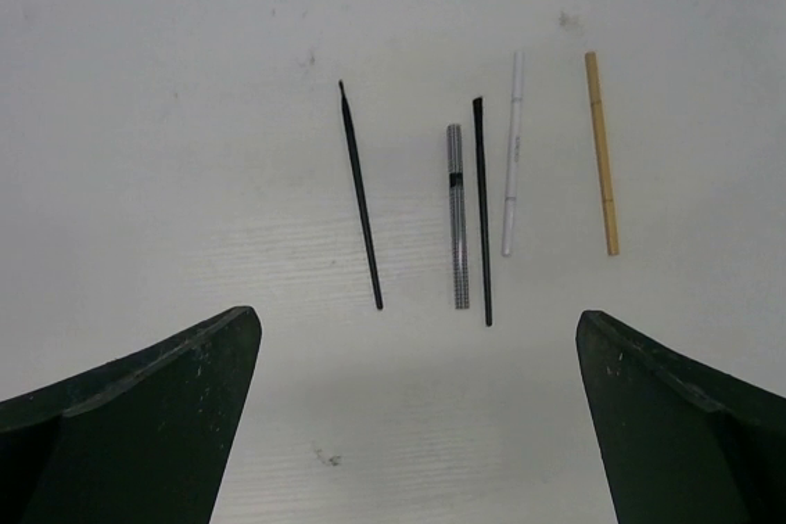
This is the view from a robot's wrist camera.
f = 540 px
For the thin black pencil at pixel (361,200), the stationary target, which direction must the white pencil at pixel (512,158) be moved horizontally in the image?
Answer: left
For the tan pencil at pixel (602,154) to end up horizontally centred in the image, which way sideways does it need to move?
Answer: left
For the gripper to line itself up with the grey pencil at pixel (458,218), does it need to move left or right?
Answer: right
